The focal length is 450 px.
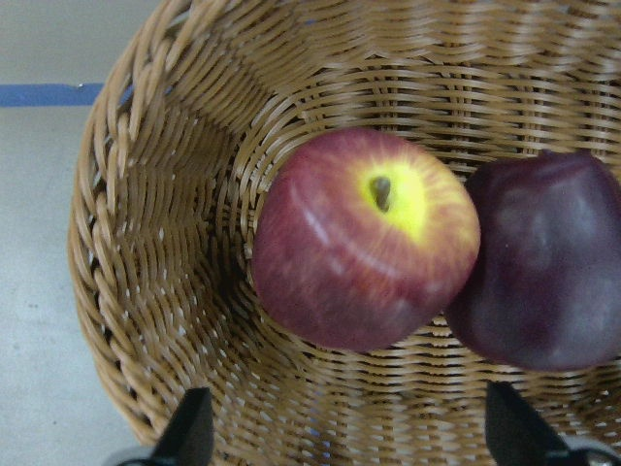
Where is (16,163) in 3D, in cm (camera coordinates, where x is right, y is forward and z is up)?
(-13.9, 21.2, 3.3)

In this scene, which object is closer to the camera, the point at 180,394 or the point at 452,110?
the point at 180,394

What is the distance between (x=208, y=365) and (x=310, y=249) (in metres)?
0.085

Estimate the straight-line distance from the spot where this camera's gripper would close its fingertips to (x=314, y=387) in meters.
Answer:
0.069

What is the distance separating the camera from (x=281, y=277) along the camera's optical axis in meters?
0.161

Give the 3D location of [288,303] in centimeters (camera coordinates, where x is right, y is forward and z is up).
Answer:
(-0.9, 16.4, -2.6)

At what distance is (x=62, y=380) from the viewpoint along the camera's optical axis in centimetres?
23.6

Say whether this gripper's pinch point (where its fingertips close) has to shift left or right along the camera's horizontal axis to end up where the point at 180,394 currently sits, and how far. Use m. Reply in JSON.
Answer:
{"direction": "left", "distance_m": 0.064}

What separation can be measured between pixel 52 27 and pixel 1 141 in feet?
0.189

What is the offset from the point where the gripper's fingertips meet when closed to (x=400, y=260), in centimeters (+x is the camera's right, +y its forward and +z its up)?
(1.8, -0.8, 4.8)

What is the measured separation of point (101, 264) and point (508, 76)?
0.192m

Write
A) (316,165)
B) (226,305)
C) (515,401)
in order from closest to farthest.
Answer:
(515,401), (316,165), (226,305)

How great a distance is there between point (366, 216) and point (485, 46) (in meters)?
0.108

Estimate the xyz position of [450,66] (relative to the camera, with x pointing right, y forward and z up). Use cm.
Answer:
(6.3, 20.6, 7.6)

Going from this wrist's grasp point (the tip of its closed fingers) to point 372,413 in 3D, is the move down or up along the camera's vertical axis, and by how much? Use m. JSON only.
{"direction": "down", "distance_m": 0.031}

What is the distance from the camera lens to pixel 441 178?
163 millimetres

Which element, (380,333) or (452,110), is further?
(452,110)

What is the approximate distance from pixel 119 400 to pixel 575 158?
0.614 feet

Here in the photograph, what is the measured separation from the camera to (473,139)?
0.703ft

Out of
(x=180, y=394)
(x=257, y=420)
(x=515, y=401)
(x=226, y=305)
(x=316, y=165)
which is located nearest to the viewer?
(x=515, y=401)

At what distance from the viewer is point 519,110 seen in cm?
21.3

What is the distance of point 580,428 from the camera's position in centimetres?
23.0

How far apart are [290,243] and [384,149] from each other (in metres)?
0.047

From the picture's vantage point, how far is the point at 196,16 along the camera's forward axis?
0.143 meters

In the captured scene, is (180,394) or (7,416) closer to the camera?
(180,394)

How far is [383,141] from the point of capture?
0.163 metres

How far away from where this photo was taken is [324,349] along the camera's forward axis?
0.229 metres
